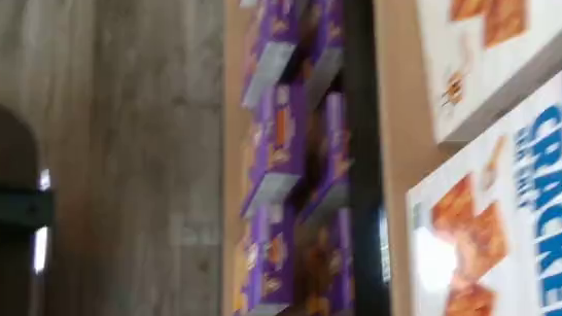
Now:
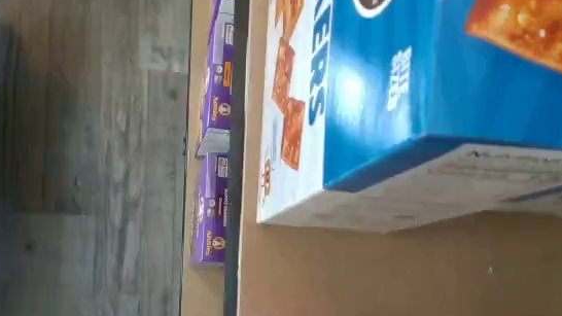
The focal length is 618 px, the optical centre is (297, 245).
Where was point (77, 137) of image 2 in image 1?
[110, 315]
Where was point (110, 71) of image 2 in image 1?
[142, 249]
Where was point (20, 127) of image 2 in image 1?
[52, 309]
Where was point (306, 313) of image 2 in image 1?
out of view
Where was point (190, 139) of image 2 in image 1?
[225, 311]
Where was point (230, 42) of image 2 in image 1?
[274, 223]
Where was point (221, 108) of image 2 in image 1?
[270, 286]
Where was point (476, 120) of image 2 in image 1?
out of view
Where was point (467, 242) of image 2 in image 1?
out of view
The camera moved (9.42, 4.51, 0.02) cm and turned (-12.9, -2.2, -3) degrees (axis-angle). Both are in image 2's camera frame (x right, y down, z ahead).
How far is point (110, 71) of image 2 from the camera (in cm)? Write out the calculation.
Match in image 1: (142, 249)
Lens distortion: small
With the camera's turn undone = (142, 249) rotated by (12.9, 2.2, 3) degrees = (167, 101)
Parallax in x = 167 − 110 = 57 px
Pixels from centre = 167 − 297 = -130 px
Depth = (focal length × move right − pixels from centre × move ahead) ÷ parallax = (618 × 9.42 − (-130) × 0.02) ÷ 57 = (5821.56 − (-2.6)) ÷ 57 = 5824.16 ÷ 57 = 102.2 cm
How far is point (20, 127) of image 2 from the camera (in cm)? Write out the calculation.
Match in image 1: (52, 309)
Lens distortion: small
With the camera's turn undone = (52, 309) rotated by (12.9, 2.2, 3) degrees = (79, 157)
Parallax in x = 79 − 20 = 59 px
Pixels from centre = 79 − 297 = -218 px
Depth = (focal length × move right − pixels from centre × move ahead) ÷ parallax = (618 × 9.42 − (-218) × 0.02) ÷ 59 = (5821.56 − (-4.36)) ÷ 59 = 5825.92 ÷ 59 = 98.7 cm
